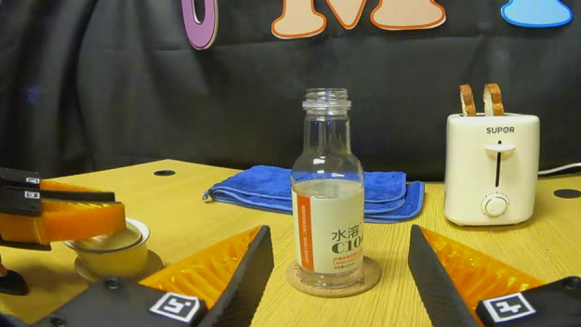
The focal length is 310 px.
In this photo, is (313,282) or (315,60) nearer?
(313,282)

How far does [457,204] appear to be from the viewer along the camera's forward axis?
33.2 cm

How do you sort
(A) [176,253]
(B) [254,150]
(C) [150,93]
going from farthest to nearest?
(C) [150,93] > (B) [254,150] > (A) [176,253]

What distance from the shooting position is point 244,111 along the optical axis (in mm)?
709

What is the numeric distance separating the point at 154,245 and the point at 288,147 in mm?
418

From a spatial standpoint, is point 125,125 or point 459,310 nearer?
point 459,310

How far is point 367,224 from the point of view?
402mm

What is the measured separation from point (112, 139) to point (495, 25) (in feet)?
3.948

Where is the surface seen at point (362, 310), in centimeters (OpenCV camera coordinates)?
(5.2, 14.6, 22.1)

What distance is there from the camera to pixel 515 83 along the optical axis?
1.354 ft

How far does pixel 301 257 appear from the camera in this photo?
25.1 centimetres

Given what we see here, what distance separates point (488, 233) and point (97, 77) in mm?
1224

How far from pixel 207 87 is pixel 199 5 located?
264 millimetres

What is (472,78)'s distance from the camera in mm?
450

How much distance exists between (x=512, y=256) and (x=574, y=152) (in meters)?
0.381

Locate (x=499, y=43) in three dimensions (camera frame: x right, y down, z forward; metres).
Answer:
(0.381, -0.237, 0.402)

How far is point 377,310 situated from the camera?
0.713 ft

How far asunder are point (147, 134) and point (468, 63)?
928 mm

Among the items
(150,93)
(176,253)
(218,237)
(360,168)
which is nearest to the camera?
(360,168)

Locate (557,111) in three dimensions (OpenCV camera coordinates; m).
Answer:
(0.500, -0.083, 0.387)

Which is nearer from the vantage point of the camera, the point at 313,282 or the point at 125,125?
the point at 313,282

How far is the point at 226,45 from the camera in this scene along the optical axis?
0.679 m

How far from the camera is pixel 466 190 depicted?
1.050 feet
